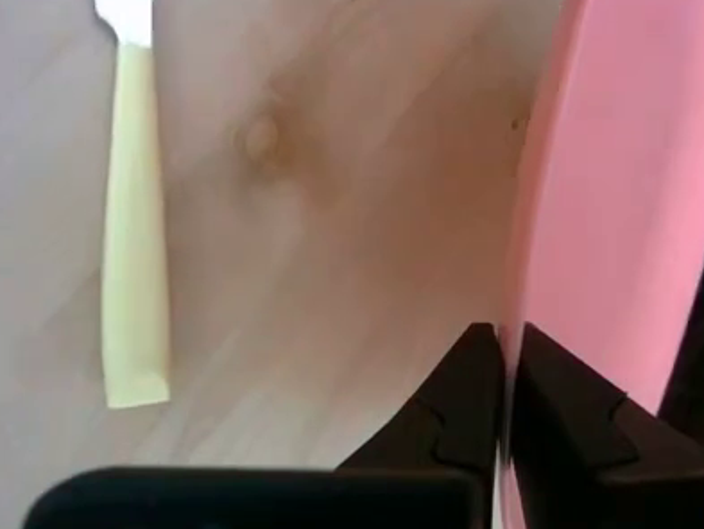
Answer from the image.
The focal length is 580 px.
[request] what is distance of the spot at pixel [391, 289] to the camera
(in centimeters)
[reply] approximately 25.0 cm
[request] what depth is the spot at pixel [74, 357] at
(in centimeters)
[reply] approximately 19.4 cm
[request] How far is the spot at pixel [137, 384] away from the spot at pixel [391, 289], in centimeters?
[reply] approximately 10.5 cm
[request] How far into the scene is the spot at pixel [137, 384], counting from the camera, in centimeters?
[reply] approximately 19.7 cm
[request] Determine whether the spot at pixel [106, 264] or the spot at pixel [450, 171] is closer to the camera.
[reply] the spot at pixel [106, 264]
[request] Is it the case that the spot at pixel [33, 381] lies farther from the camera than the spot at pixel [436, 242]?
[reply] nope
[request] How distant is the spot at pixel [450, 171] from the spot at pixel [106, 264], in centimeters?
[reply] approximately 14.4 cm
